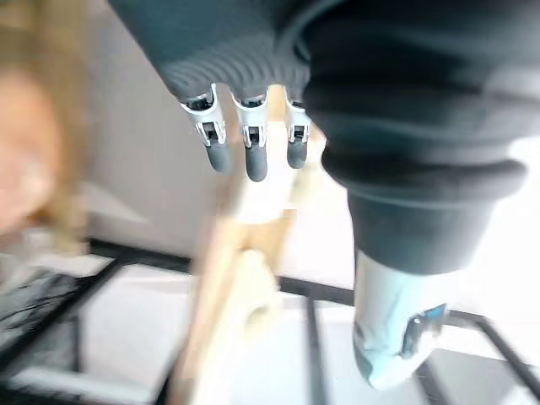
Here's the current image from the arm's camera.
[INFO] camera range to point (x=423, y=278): 6.3 cm
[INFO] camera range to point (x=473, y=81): 3.9 cm
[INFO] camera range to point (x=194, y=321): 20.6 cm
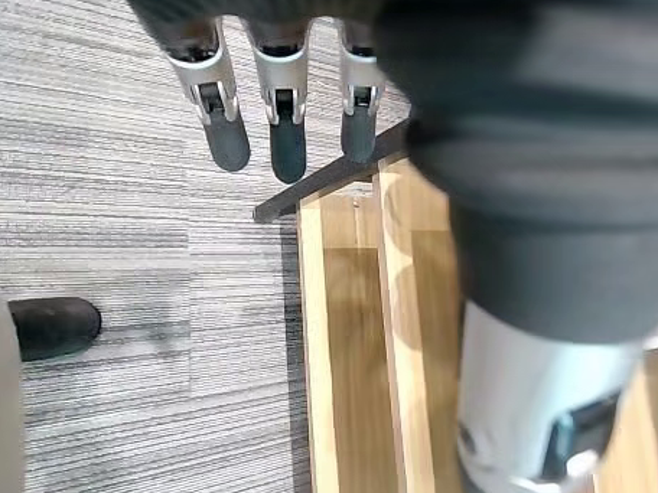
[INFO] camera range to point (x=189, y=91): 12.4 cm
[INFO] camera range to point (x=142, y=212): 55.2 cm
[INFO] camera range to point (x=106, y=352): 51.1 cm
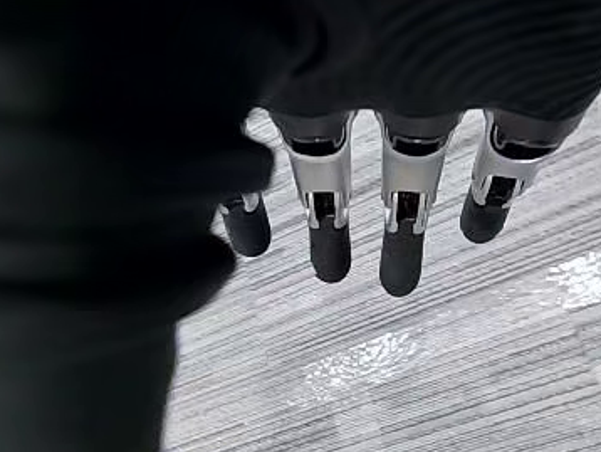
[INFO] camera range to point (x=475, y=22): 6.4 cm
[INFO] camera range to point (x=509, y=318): 52.6 cm
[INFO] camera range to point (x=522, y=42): 6.8 cm
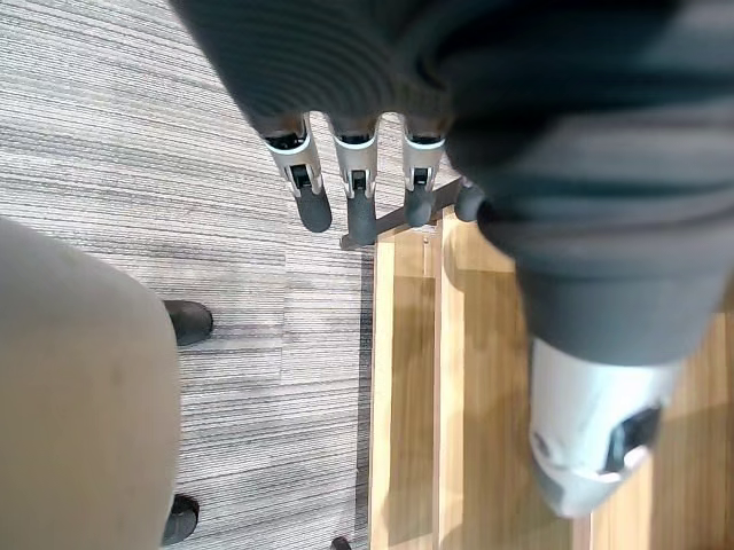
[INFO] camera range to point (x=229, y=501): 52.3 cm
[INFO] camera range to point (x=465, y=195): 14.1 cm
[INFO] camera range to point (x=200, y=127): 52.3 cm
